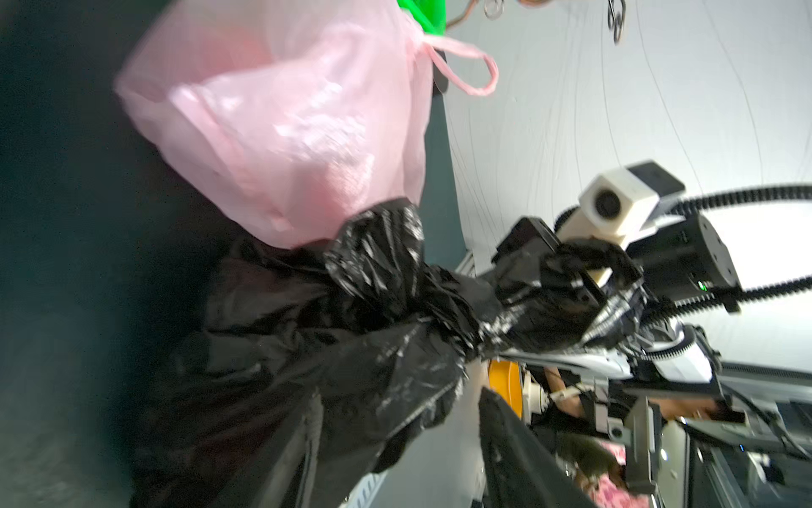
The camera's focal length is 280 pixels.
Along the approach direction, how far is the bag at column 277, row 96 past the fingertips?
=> Something like 0.088 m.
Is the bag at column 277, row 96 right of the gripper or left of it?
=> Left for the bag at column 277, row 96.
